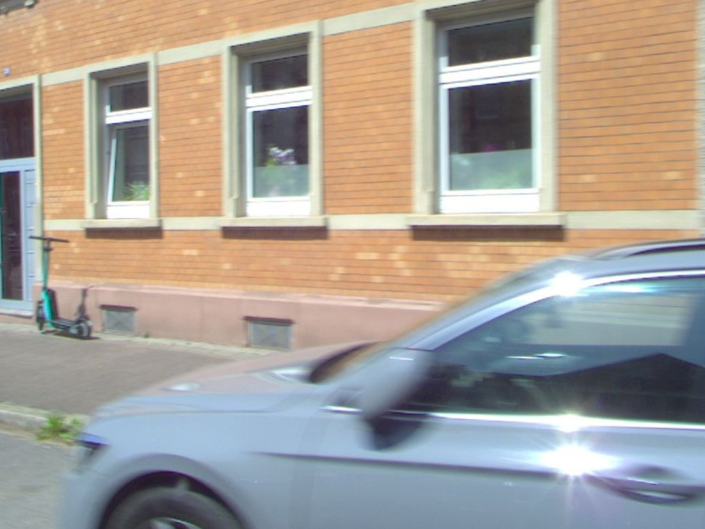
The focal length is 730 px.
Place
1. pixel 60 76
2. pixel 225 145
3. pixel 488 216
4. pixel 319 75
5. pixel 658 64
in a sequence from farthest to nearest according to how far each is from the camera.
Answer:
pixel 60 76
pixel 225 145
pixel 319 75
pixel 488 216
pixel 658 64

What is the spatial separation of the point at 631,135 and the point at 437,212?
1851 mm

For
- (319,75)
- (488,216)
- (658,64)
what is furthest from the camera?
(319,75)

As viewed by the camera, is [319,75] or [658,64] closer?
[658,64]

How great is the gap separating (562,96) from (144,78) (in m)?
5.24

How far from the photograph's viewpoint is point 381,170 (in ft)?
24.0

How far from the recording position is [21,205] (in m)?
11.3

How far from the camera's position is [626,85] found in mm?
6142

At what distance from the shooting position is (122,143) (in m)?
9.86

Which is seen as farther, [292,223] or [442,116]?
[292,223]

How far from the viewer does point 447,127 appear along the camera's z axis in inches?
280

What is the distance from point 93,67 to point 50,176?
5.42ft

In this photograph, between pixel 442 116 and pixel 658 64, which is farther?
pixel 442 116

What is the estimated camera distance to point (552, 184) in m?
6.48

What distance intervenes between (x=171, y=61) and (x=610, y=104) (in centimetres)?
508

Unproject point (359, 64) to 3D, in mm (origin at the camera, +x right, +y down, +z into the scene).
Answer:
(61, -1957, 7362)

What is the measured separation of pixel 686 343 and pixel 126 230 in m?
7.28

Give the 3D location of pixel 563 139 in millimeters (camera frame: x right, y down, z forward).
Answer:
(1800, -1047, 6417)

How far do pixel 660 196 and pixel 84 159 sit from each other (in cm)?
703

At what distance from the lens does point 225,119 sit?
820cm

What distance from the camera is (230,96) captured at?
8177 mm

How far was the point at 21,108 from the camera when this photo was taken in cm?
1131

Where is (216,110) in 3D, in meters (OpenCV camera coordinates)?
(-1.59, -1.72, 8.29)
